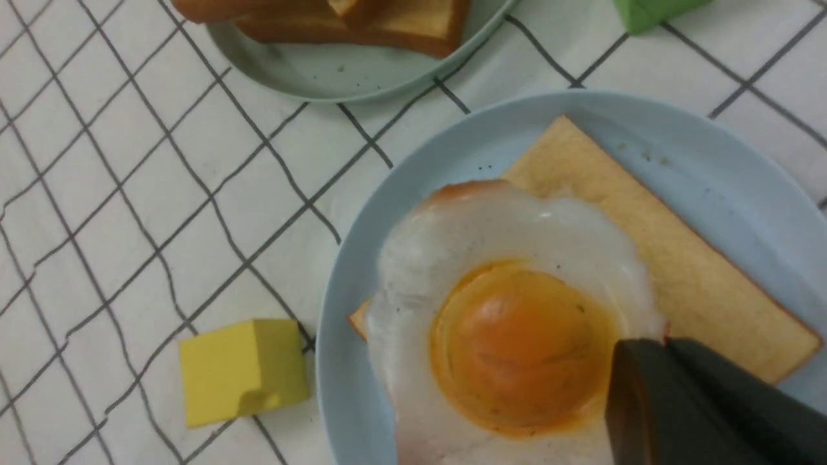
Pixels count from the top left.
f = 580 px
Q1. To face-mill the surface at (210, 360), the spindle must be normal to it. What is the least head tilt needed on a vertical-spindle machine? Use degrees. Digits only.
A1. 2

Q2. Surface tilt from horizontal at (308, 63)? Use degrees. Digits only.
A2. 1

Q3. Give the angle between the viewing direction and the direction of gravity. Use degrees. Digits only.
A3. 24

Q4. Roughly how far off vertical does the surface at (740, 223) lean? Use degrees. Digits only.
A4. 61

